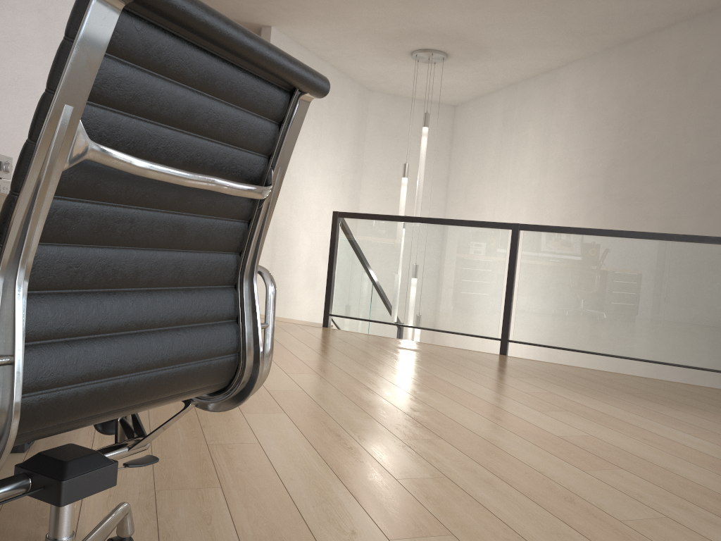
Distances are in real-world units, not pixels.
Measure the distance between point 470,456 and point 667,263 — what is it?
2758 millimetres

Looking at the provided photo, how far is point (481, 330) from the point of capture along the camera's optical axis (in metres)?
4.83

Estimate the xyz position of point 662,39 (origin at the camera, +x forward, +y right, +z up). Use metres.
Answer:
(5.06, 2.44, 1.87)

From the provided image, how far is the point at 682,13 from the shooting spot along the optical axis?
4735 mm

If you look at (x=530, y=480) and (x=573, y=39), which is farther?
(x=573, y=39)

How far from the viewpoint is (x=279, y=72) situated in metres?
0.91

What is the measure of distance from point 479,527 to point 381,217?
3677 millimetres

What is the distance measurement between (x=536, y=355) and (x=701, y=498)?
14.1 feet

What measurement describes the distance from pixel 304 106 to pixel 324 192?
6.10 m

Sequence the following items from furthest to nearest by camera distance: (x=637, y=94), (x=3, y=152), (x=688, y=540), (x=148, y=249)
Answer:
(x=637, y=94) > (x=3, y=152) > (x=688, y=540) > (x=148, y=249)

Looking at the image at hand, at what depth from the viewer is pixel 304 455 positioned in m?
2.10

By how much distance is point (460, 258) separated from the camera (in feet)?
16.1

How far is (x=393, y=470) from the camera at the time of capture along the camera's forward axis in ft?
6.68

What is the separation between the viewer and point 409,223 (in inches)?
200

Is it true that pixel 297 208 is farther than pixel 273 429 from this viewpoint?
Yes

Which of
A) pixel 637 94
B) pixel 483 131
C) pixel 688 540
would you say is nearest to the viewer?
pixel 688 540

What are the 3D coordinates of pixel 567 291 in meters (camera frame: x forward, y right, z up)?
(4.56, 1.51, -0.16)

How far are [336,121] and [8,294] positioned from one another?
672 cm

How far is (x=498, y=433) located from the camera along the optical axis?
258 centimetres

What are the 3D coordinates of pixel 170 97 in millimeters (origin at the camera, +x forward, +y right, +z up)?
(807, -245, 224)

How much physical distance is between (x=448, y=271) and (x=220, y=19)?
4.27 m

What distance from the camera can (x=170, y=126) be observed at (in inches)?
32.8

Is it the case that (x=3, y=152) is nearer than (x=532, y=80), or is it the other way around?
(x=3, y=152)
